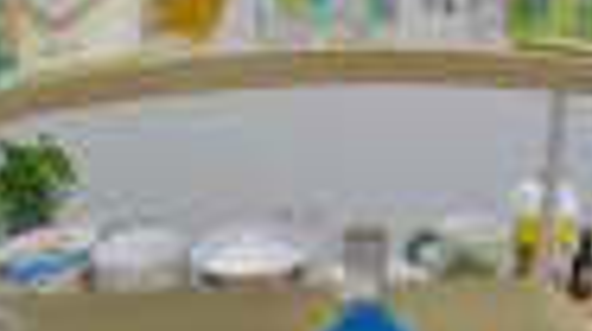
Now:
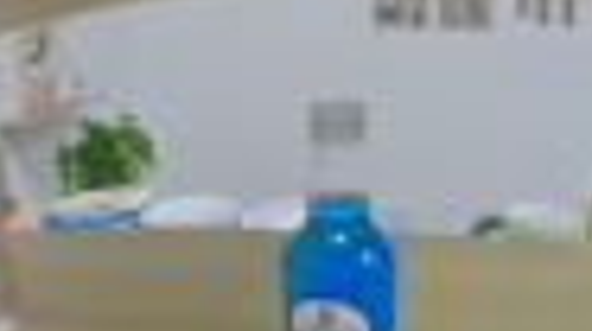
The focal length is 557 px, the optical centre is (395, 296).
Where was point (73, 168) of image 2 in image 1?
out of view
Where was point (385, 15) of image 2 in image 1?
hidden
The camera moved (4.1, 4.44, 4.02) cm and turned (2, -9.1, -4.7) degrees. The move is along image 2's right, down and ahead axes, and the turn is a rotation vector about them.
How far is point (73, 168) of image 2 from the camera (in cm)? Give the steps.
In image 1: out of view, so can't triangulate
Depth ≈ 126.5 cm
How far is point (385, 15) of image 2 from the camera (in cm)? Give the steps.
In image 1: hidden, so can't triangulate
Depth ≈ 173.6 cm
